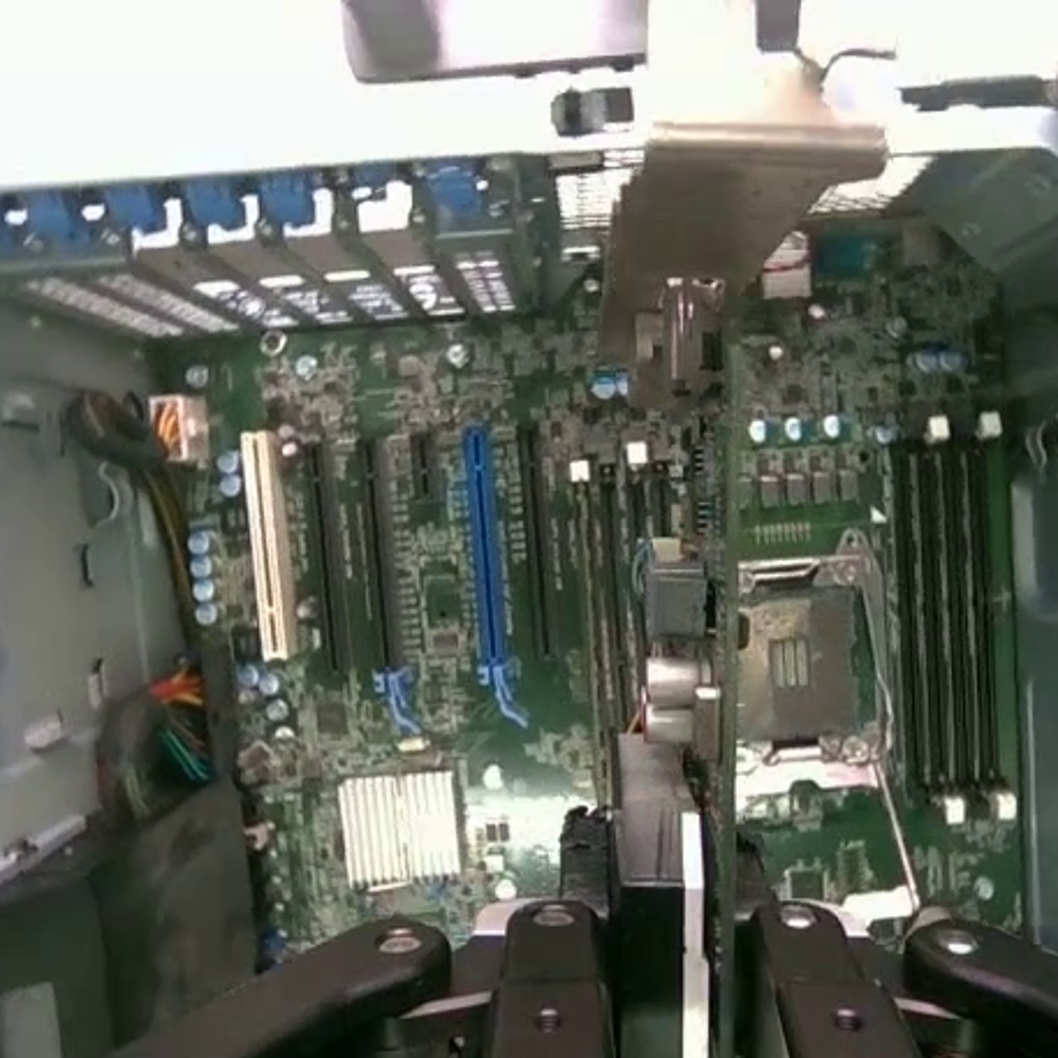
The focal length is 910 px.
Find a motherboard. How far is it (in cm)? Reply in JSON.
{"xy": [447, 531], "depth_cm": 35.5}
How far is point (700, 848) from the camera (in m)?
0.119
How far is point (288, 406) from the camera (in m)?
0.351
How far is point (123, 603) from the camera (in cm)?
31.6
